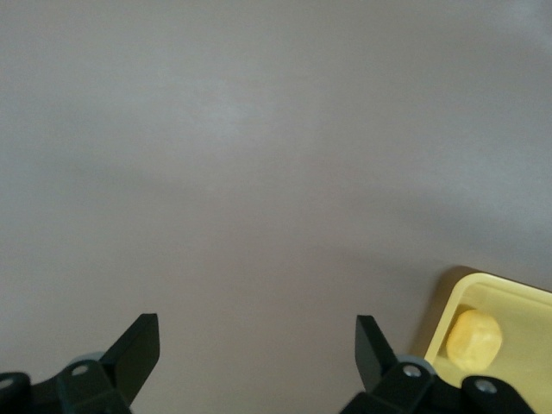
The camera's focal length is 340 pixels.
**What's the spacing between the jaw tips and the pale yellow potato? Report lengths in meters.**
0.432 m

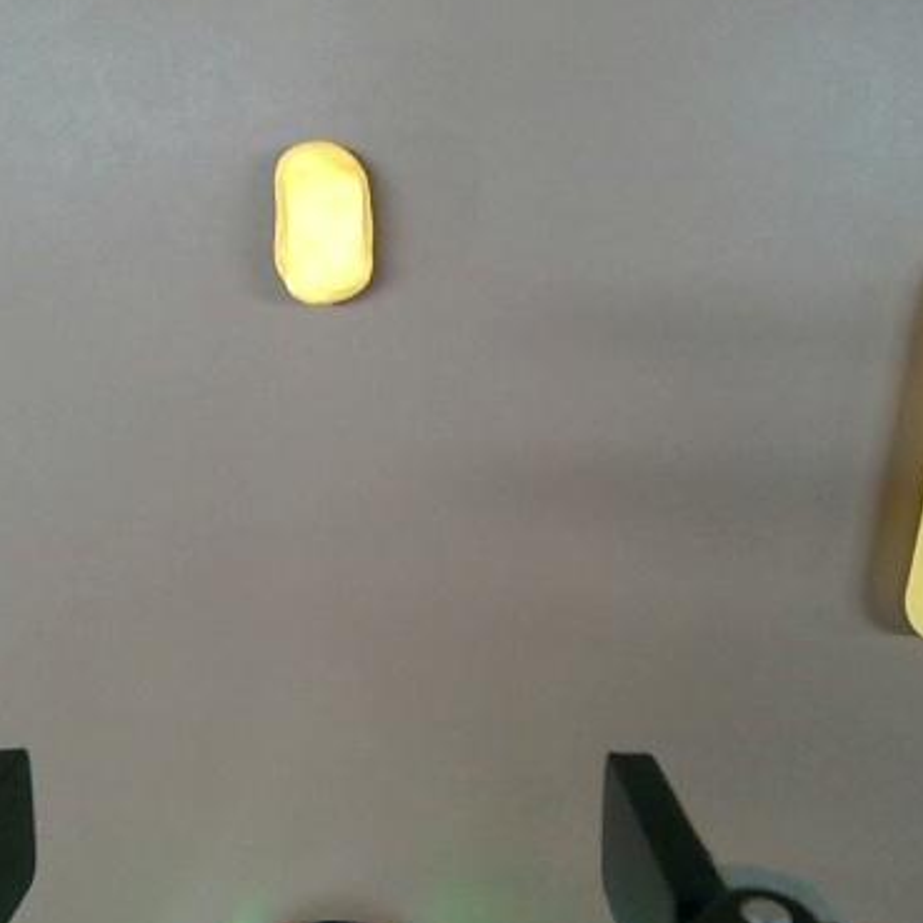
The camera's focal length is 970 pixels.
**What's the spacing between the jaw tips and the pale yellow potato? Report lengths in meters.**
0.427 m

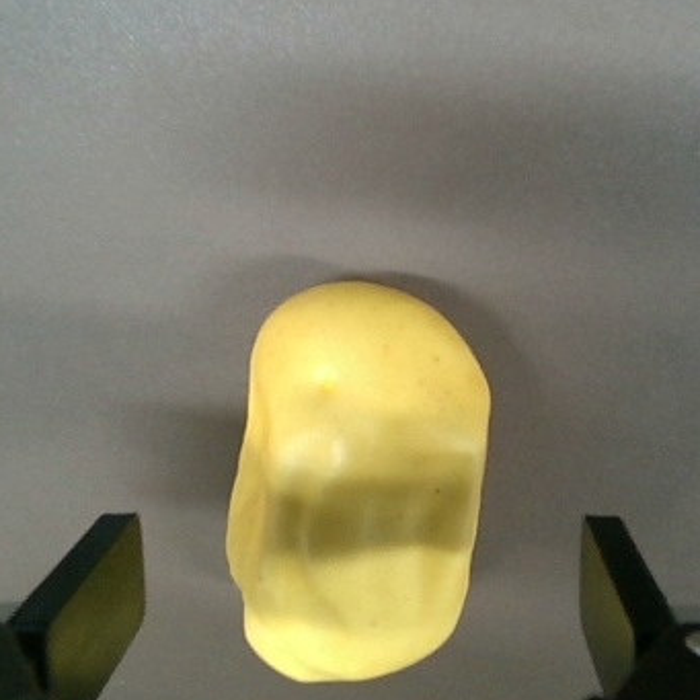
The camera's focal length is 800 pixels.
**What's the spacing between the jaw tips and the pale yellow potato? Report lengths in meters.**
0.024 m

